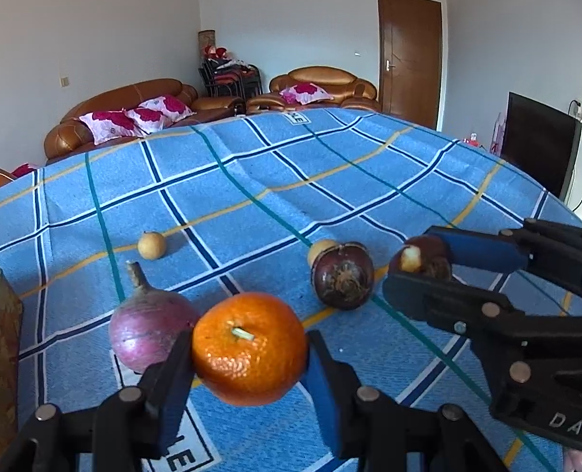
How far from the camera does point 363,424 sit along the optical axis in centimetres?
6.6

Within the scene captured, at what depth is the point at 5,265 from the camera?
0.635ft

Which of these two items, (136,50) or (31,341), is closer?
(31,341)

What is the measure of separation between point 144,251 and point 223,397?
0.168 meters

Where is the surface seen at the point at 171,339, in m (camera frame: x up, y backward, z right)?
(-0.051, -0.129, -0.058)

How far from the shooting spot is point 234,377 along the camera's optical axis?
0.087m

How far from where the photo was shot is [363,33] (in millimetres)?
3187

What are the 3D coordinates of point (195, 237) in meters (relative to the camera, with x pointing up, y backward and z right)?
(-0.001, -0.255, -0.086)

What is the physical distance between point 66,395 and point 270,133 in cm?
38.1

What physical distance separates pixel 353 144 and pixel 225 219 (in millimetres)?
239

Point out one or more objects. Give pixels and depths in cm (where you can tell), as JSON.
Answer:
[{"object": "purple stemmed fruit", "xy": [148, 330], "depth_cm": 12.7}, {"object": "blue checked tablecloth", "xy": [258, 186], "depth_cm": 32.1}, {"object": "small pale fruit", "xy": [319, 248]}, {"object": "tangerine", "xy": [250, 349], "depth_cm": 9.1}]

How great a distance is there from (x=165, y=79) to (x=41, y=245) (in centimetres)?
340.6

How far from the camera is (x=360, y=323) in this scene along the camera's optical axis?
179 mm

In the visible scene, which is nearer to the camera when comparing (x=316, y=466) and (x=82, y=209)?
(x=316, y=466)

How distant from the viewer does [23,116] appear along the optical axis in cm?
149.7

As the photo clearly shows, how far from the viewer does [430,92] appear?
344.4cm

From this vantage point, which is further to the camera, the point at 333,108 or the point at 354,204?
the point at 333,108

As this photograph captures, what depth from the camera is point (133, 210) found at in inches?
10.99
